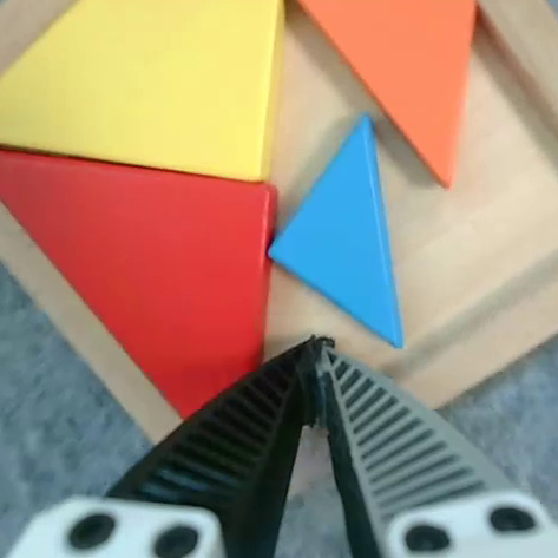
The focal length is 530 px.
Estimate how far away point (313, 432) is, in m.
0.12
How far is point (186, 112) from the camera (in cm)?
10.9
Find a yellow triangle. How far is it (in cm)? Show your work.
Position in the image: (157, 77)
Edge pixels: (8, 66), (271, 88)
Size in pixels = √((271 − 8)² + (88 − 66)²) = 264 px
Real size ≈ 5.7 cm
Distance from the camera = focal length × real size / size in pixels = 530 × 5.7 / 264 = 11.4 cm
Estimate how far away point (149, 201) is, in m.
0.11
